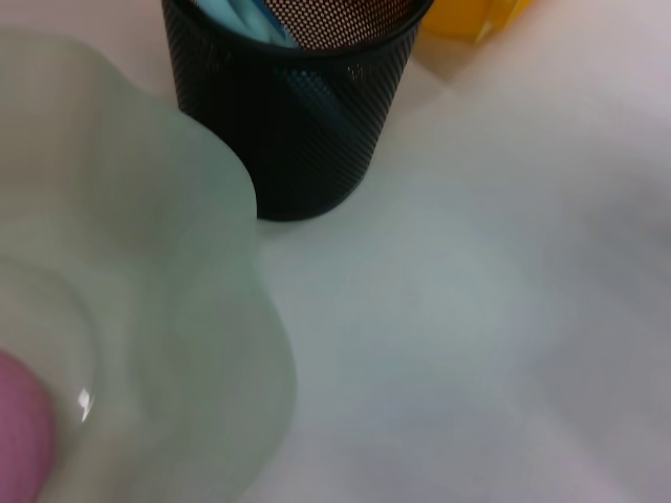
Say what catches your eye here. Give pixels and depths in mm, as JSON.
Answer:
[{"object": "wide pale green translucent bowl", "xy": [157, 313], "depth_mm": 230}]

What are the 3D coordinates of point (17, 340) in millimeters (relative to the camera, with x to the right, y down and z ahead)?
(-110, 31, 229)

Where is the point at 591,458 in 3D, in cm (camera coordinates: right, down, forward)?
(9.9, 7.7, 24.1)

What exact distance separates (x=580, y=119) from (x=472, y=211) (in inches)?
2.95

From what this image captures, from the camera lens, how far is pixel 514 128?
29.3cm

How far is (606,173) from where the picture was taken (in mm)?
290

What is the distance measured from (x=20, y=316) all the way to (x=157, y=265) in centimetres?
5.3

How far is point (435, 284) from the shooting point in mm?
260

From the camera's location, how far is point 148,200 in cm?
22.6

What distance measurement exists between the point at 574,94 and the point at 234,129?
179 millimetres

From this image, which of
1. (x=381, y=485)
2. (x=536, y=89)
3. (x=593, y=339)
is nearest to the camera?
(x=381, y=485)

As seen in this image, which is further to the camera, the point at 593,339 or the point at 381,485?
the point at 593,339

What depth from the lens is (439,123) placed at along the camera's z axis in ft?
0.95

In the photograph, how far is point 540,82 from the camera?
30.5 centimetres

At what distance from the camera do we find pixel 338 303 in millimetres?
252

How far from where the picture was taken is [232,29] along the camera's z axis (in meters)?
0.17

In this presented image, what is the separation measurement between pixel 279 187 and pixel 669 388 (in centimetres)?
17.3

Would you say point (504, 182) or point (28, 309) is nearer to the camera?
point (28, 309)
